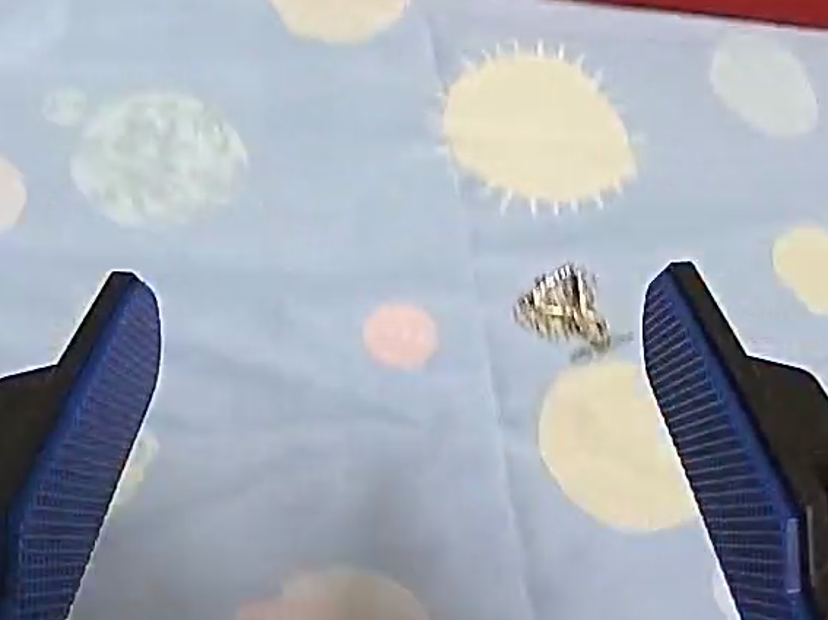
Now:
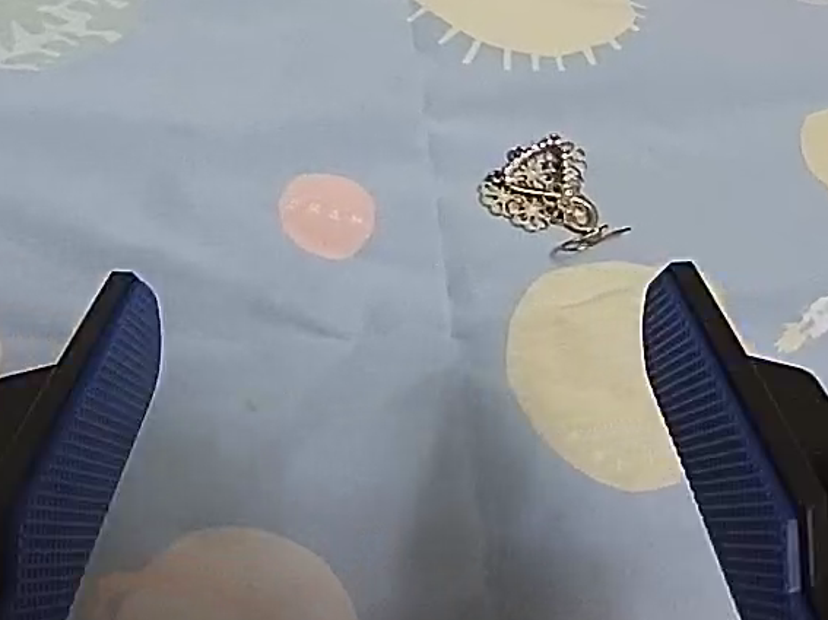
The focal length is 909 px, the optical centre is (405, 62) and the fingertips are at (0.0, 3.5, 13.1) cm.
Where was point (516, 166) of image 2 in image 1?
[542, 290]
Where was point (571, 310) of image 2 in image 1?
[587, 399]
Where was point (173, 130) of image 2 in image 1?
[277, 274]
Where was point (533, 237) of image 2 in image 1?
[557, 345]
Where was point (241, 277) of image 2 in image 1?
[336, 384]
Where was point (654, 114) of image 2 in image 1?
[652, 241]
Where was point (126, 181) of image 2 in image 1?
[243, 315]
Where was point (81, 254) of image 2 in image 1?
[208, 369]
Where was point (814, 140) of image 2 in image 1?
[784, 255]
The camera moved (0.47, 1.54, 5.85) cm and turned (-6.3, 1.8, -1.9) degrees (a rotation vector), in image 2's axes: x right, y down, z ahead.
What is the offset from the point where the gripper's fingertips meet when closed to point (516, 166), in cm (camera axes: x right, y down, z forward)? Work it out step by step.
In image 1: (542, 290)
Lens distortion: too large to triangulate
Depth ~ 19.5 cm
Right of the camera = (x - centre x) * depth / focal length = (516 - 405) * 19.5 / 909 = 2.4 cm
Down from the camera = (y - centre y) * depth / focal length = (166 - 62) * 19.5 / 909 = 2.2 cm
From the fingertips = (right, down, depth) - fingertips = (2.4, 2.2, 19.5) - (0.0, 3.5, 13.1) = (2.4, -1.3, 6.4) cm
Would the fingertips close on that exact spot? no
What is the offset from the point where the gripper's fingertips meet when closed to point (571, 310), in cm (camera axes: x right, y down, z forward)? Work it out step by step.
In image 1: (587, 399)
Lens distortion: too large to triangulate
Depth ~ 17.7 cm
Right of the camera ~ 3.4 cm
Down from the camera ~ 5.0 cm
From the fingertips = (right, down, depth) - fingertips = (3.4, 5.0, 17.7) - (0.0, 3.5, 13.1) = (3.4, 1.5, 4.6) cm
Would the fingertips close on that exact spot? no
